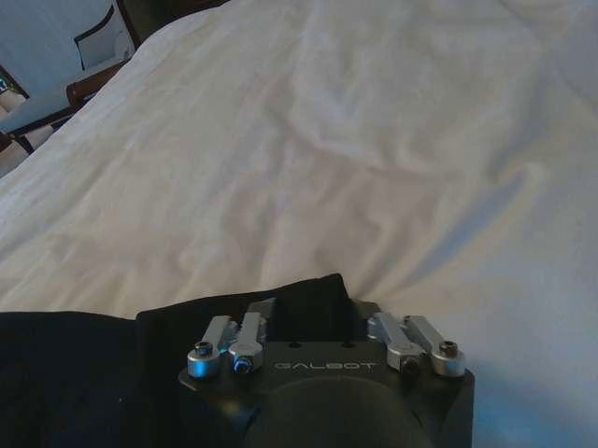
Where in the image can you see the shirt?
[76,374]

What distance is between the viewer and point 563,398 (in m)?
0.150

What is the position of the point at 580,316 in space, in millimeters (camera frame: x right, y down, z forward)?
(127, 40, 161)

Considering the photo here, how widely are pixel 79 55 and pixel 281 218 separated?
4026 mm

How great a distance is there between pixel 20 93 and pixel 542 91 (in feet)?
15.751

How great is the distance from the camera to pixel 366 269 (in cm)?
22.4

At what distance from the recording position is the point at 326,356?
133 mm

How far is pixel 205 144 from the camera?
454 mm

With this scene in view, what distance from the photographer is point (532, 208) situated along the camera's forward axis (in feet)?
0.658

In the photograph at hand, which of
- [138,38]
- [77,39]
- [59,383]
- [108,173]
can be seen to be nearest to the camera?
[59,383]

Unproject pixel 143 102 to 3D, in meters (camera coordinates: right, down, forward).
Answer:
(-0.284, -0.234, 0.680)

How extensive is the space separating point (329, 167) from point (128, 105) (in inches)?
21.18

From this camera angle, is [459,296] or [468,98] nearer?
[459,296]

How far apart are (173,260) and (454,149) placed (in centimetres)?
25.0

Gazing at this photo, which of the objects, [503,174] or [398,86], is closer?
[503,174]

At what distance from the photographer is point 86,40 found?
10.647 feet

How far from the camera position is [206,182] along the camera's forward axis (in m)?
0.394

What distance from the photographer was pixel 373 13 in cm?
52.9
